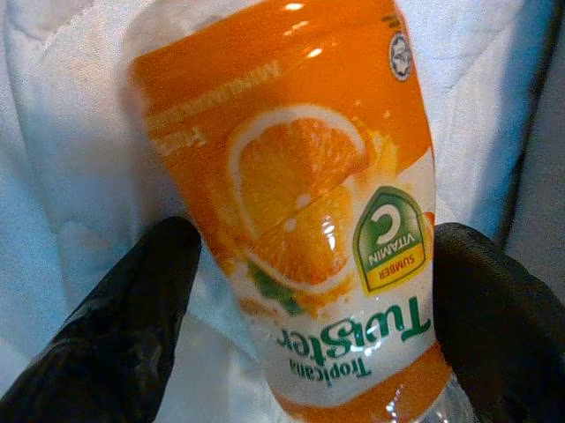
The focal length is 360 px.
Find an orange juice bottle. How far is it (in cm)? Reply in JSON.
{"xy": [287, 123], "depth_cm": 6.1}
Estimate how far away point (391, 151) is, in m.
0.065
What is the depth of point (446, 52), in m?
0.116
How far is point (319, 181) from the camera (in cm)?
6.3
